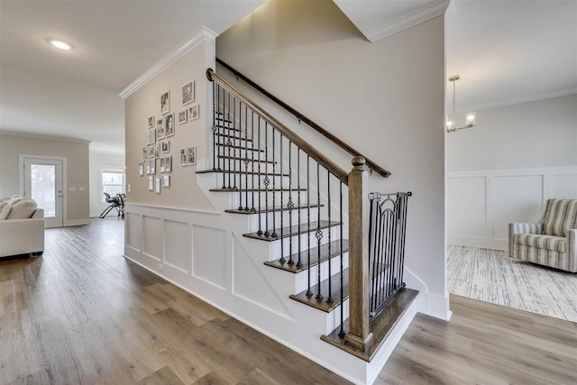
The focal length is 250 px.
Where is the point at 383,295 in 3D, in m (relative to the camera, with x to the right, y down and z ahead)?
(0.72, 0.78, 1.89)

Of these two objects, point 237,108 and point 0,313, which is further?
point 237,108

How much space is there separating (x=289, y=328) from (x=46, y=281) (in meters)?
3.02

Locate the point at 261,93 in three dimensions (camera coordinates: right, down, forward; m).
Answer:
(-0.34, -1.28, 3.21)

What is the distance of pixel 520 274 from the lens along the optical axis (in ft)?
9.93

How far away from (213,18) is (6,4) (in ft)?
5.34

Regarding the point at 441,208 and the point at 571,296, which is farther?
the point at 571,296

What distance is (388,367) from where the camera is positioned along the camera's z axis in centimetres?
147

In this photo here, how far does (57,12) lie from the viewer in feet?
7.01

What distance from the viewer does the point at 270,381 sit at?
4.51 feet

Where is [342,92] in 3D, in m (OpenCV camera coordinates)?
(0.55, -1.03, 2.55)

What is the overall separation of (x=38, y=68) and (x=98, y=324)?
3251mm

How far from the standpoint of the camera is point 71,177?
736 centimetres

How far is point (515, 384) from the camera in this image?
135cm

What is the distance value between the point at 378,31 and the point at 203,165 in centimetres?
204

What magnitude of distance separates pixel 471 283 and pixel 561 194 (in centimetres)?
252

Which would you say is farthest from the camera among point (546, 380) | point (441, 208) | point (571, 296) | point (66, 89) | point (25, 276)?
point (66, 89)

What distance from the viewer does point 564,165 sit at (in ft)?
12.3

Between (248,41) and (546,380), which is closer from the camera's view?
(546,380)

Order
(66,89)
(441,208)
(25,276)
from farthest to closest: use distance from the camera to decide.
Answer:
(66,89), (25,276), (441,208)

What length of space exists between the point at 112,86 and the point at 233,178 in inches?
109

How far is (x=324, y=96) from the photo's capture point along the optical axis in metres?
2.68

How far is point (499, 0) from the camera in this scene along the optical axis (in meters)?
2.08
